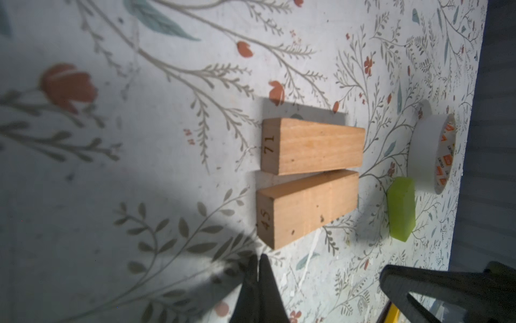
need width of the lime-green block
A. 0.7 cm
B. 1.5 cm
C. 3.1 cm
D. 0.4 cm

C

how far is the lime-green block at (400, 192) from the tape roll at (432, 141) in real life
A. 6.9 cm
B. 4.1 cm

A

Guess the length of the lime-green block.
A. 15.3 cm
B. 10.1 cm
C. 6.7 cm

C

